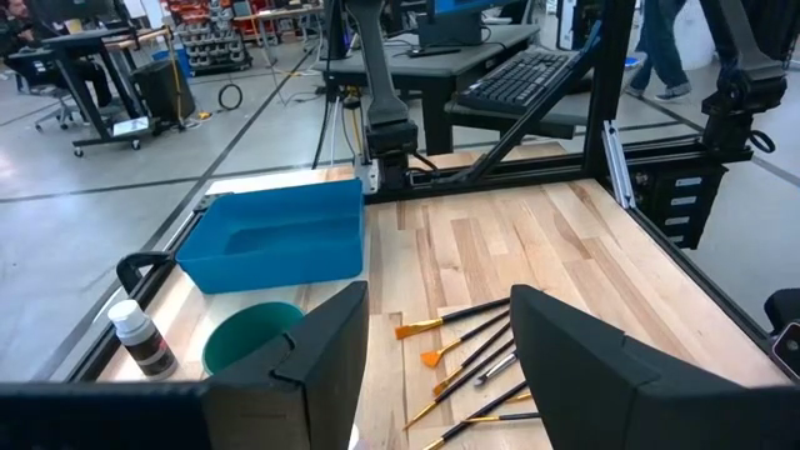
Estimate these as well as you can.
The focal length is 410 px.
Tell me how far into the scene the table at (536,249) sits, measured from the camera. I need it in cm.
57.6 centimeters
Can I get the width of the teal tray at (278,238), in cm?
27.2 centimeters
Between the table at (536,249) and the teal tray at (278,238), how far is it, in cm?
41.2 centimeters
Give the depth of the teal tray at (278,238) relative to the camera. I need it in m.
0.677 meters
